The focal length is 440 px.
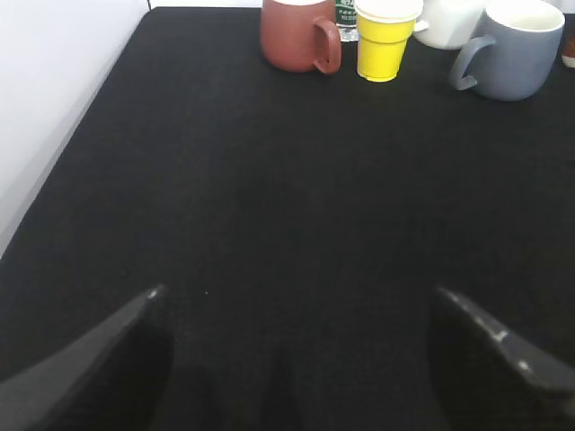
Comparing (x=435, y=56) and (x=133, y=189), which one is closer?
(x=133, y=189)

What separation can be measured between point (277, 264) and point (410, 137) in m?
0.20

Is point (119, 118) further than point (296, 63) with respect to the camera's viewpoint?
No

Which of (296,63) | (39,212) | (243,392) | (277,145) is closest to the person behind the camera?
(243,392)

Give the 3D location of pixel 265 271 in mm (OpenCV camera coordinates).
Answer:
(-16, 51, 320)

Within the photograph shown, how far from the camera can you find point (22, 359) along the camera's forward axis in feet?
0.90

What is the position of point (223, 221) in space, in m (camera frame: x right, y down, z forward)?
(-0.051, 0.017, 0.353)

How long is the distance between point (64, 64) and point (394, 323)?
0.42 meters

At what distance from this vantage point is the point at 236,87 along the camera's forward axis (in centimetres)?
49.2

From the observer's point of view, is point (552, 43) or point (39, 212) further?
point (552, 43)

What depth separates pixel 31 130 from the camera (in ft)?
1.41

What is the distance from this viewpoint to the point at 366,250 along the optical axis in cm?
33.4

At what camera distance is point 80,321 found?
0.29m

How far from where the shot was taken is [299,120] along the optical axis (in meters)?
0.45

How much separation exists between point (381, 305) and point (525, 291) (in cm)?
10.2

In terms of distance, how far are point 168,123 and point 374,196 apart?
8.53 inches

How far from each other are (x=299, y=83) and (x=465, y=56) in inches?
6.89

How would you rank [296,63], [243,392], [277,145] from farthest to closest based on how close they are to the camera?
1. [296,63]
2. [277,145]
3. [243,392]

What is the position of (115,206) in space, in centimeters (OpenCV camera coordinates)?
(-14.1, 0.4, 36.3)

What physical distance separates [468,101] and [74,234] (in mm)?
407

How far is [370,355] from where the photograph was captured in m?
0.28

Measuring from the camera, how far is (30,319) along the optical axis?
294mm

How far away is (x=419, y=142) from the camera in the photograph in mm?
428
